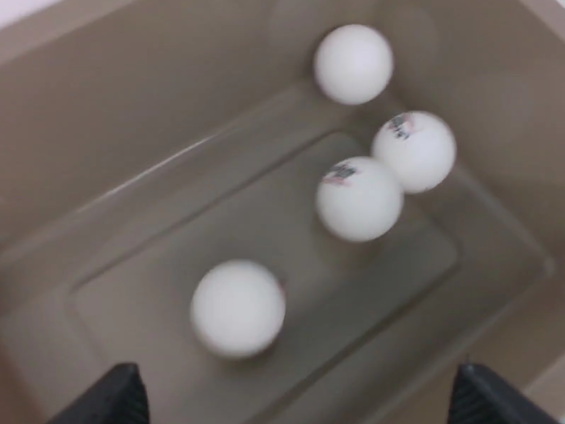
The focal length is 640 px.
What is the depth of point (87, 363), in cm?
28.3
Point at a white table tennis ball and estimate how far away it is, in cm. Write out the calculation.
Location: (354, 58)
Endpoints: (353, 25), (353, 104)
Span in pixels = 104 - 25 = 79 px
Real span ~ 3.9 cm
Distance = focal length * real span / span in pixels = 640 * 3.9 / 79 = 31.6 cm
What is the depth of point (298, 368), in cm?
29.1
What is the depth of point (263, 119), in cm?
34.5
